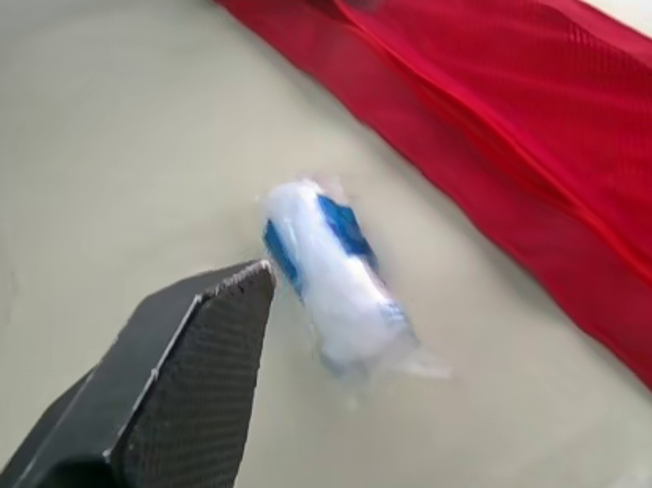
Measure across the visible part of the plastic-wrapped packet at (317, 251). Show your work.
True size ≈ 9.4 cm
Edges: (280, 187), (387, 370)
Apparent size = √((387 − 280)² + (370 − 187)²) = 212 px
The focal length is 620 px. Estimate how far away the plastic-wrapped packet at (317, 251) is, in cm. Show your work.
Depth = focal length × true size ÷ apparent size = 620 × 9.4 ÷ 212 = 27.5 cm
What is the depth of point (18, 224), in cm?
28.5
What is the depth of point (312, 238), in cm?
25.8
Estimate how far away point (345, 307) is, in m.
0.246
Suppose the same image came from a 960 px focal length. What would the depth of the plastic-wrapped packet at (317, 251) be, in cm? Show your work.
Depth = focal length × true size ÷ apparent size = 960 × 9.4 ÷ 212 = 42.6 cm
